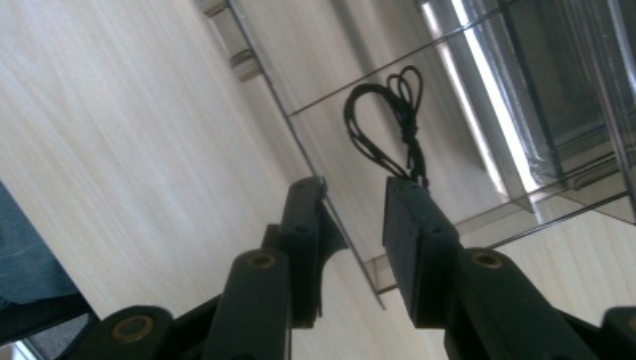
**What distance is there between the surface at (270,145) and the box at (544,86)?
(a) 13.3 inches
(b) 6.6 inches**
(b)

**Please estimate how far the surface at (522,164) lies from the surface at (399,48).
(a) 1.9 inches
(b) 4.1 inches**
(b)

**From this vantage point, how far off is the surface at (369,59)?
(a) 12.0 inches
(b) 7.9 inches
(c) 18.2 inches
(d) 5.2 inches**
(b)

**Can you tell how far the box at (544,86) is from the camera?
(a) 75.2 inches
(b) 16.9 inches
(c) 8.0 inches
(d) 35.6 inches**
(c)

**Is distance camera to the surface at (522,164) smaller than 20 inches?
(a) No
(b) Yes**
(b)

